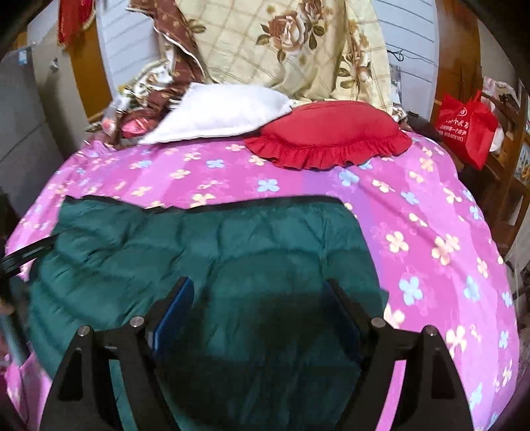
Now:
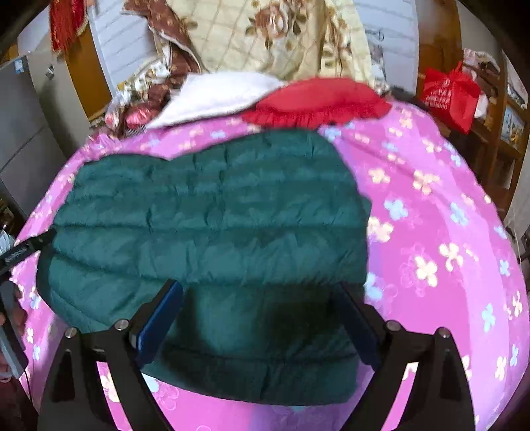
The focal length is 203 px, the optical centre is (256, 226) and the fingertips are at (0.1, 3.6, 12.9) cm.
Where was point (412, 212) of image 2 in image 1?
[427, 292]
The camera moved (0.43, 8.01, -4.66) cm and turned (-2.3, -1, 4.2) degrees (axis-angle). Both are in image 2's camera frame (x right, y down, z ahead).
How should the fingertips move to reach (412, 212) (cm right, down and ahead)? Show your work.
In image 1: (427, 292)
Lens distortion: too large to triangulate
Estimated depth ≈ 22.4 cm
Right of the camera ≈ 22.1 cm
Down from the camera ≈ -2.0 cm
From the fingertips = (right, down, depth) - fingertips = (22.1, -2.0, 22.4) - (0.1, 3.6, 12.9) = (22.0, -5.6, 9.5) cm
Is that point where the fingertips would close? no
